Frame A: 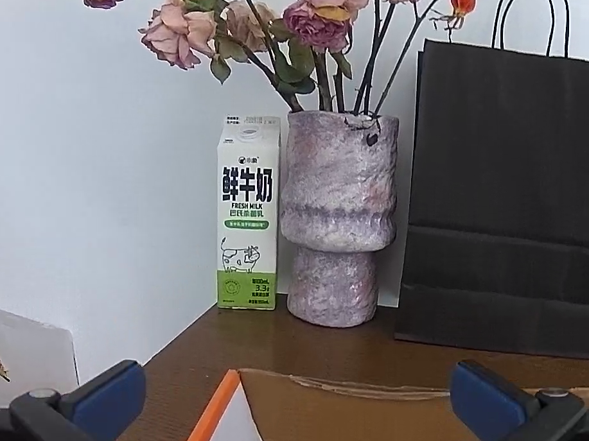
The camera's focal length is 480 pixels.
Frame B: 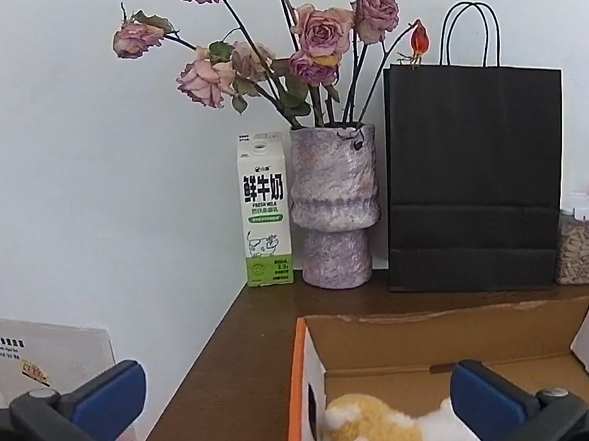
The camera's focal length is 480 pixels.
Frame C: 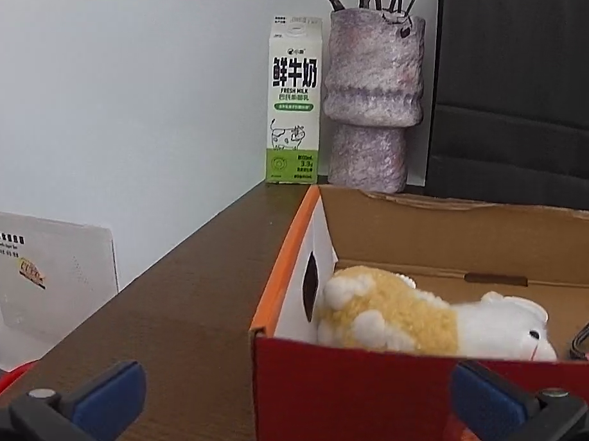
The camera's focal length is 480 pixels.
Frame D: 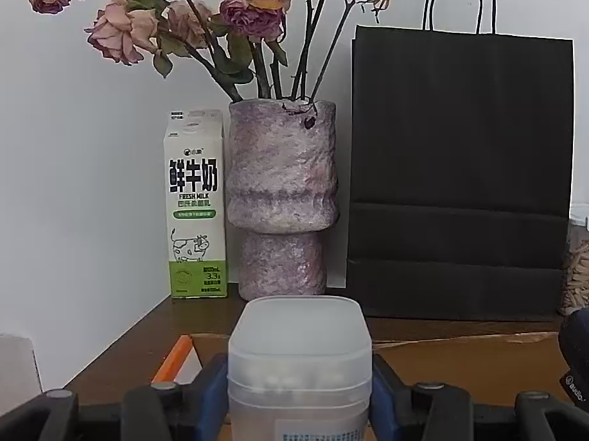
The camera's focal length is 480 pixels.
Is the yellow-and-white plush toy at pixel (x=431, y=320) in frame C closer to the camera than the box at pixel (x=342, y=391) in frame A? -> yes
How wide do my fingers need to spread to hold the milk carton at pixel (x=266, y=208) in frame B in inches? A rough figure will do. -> 3 inches
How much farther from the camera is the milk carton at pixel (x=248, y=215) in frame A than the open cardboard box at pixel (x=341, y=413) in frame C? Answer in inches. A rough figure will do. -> 15 inches
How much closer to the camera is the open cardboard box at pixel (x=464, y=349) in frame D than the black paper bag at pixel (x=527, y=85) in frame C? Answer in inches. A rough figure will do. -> 8 inches
